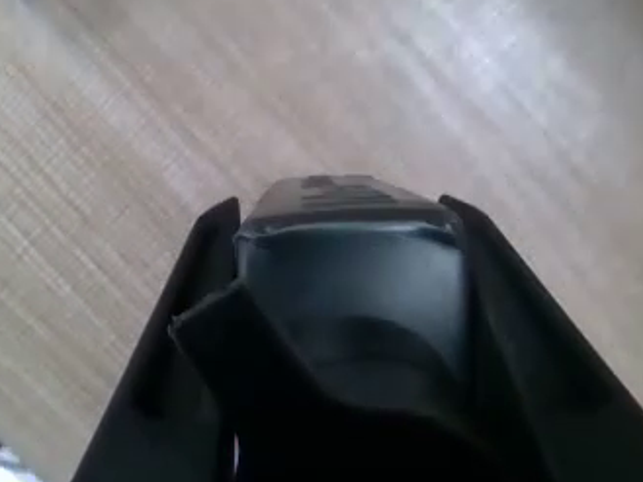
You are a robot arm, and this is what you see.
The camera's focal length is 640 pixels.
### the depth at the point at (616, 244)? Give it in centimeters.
23.9 cm

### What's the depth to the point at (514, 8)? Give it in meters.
0.227 m

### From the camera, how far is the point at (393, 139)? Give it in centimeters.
23.2 cm

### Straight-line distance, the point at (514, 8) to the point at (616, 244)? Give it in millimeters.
93 mm

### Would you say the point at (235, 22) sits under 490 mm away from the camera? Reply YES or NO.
YES

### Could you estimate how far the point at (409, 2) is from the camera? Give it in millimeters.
226 mm

